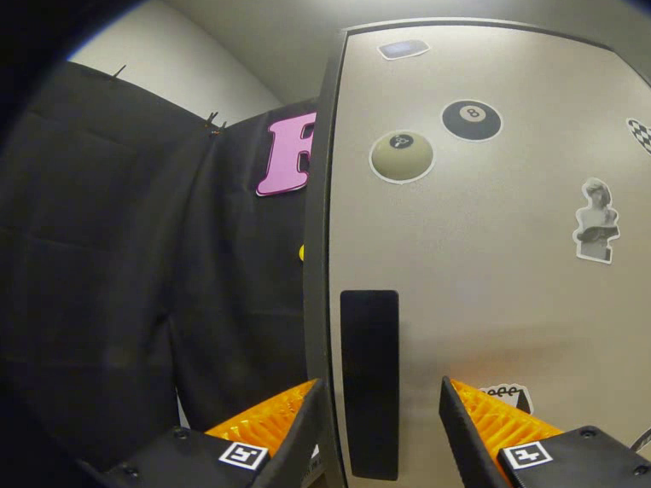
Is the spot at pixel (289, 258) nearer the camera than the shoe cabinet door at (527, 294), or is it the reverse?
In this photo, of the spot at pixel (289, 258) and the shoe cabinet door at (527, 294), the one closer to the camera is the shoe cabinet door at (527, 294).
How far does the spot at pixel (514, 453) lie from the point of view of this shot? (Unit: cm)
The spot at pixel (514, 453) is at a depth of 4.5 centimeters.
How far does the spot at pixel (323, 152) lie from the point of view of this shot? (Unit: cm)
The estimated depth of the spot at pixel (323, 152) from the camera is 20.7 centimeters.
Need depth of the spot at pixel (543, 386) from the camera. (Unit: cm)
The spot at pixel (543, 386) is at a depth of 10.9 centimeters.
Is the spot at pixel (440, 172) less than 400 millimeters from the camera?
yes
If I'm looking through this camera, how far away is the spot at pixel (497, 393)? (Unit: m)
In this image, the depth of the spot at pixel (497, 393) is roughly 0.119 meters.
